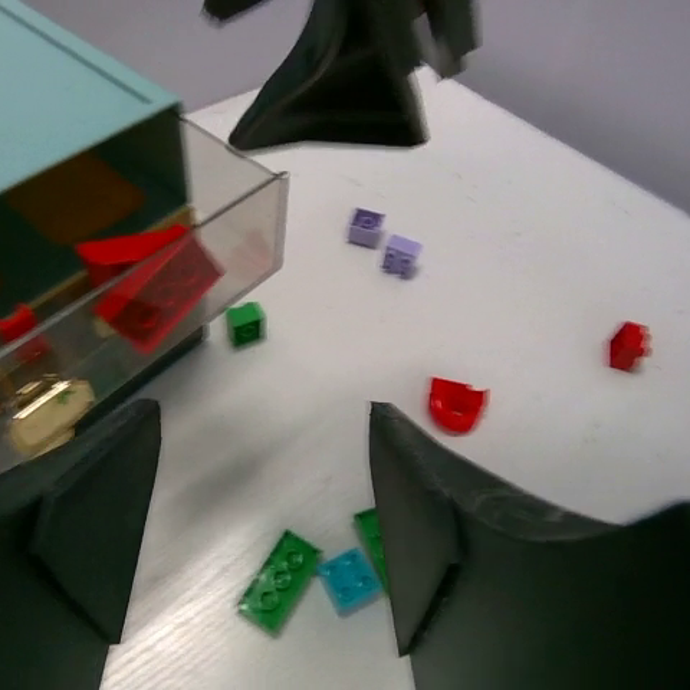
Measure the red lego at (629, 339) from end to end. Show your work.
True span ≈ 4.4 cm
Edges: (629, 322), (629, 371)
Span in the image = 371 - 322 = 49 px
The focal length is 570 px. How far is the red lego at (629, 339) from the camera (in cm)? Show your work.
Depth = focal length · true span / span in the image = 570 · 4.4 / 49 = 51.2 cm
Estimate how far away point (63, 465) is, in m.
0.098
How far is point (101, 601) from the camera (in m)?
0.102
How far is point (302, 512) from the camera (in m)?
0.424
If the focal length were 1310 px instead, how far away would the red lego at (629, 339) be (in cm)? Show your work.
Depth = focal length · true span / span in the image = 1310 · 4.4 / 49 = 117.6 cm
